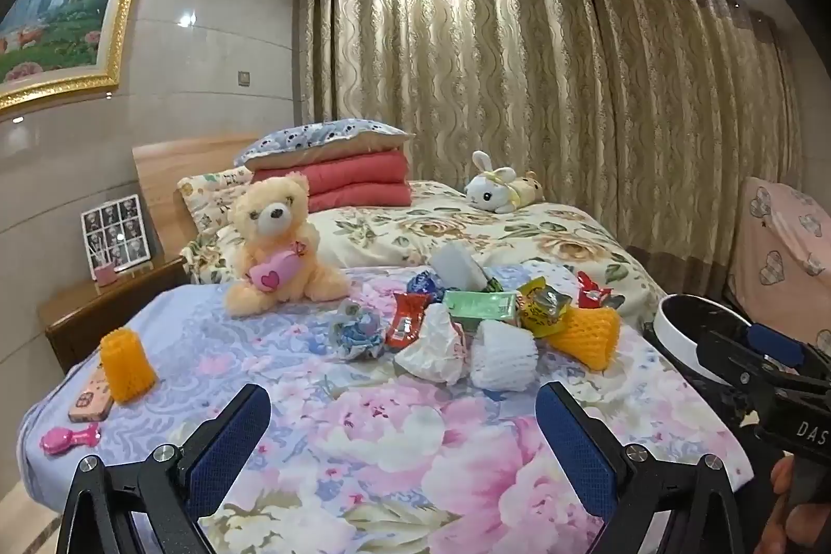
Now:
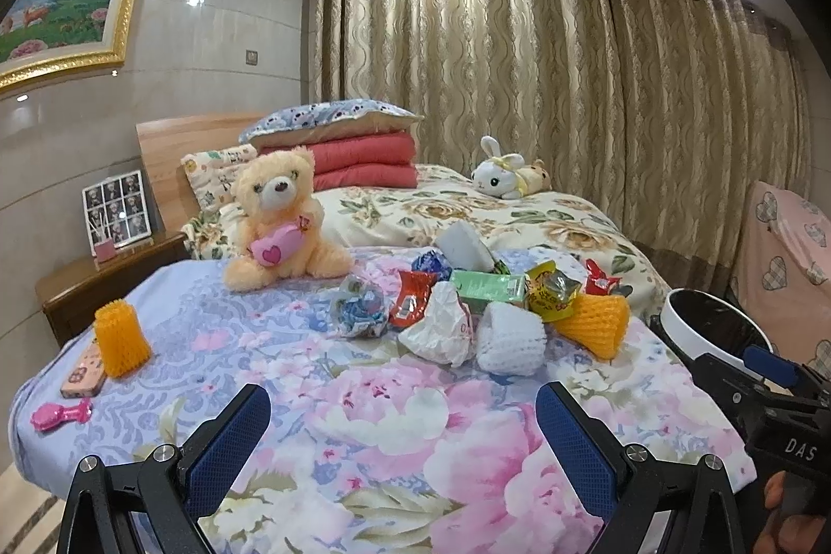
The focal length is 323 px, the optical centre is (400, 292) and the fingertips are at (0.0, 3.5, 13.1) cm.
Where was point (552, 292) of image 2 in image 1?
[543, 307]
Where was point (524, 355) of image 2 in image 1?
[517, 371]
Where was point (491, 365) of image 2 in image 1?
[485, 382]
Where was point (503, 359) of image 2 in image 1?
[496, 376]
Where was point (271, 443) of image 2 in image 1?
[276, 462]
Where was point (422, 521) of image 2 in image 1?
[421, 533]
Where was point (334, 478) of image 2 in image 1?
[336, 495]
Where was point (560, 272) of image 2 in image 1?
[550, 288]
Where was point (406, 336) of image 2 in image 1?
[402, 357]
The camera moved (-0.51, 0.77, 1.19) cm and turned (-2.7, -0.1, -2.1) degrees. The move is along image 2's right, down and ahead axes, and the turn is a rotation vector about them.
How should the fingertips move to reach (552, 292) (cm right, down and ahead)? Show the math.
Same point in image 1: (543, 307)
Lens distortion: small
Without the rotation = (543, 307) rotated by (2.7, 0.1, 2.1) degrees = (543, 297)
Shift in x = 543 - 552 = -9 px, too small to triangulate
Estimated depth: about 30.0 cm
Right of the camera: about 15.4 cm
Down from the camera: about -0.1 cm
From the fingertips = (right, down, depth) - fingertips = (15.4, -0.1, 30.0) - (0.0, 3.5, 13.1) = (15.4, -3.6, 16.9) cm
Between the fingers? no
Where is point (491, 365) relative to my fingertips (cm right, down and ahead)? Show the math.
Same point in image 1: (485, 382)
Lens distortion: too large to triangulate
Estimated depth: about 26.0 cm
Right of the camera: about 7.7 cm
Down from the camera: about 6.2 cm
From the fingertips = (right, down, depth) - fingertips = (7.7, 6.2, 26.0) - (0.0, 3.5, 13.1) = (7.7, 2.7, 12.9) cm
Between the fingers? no
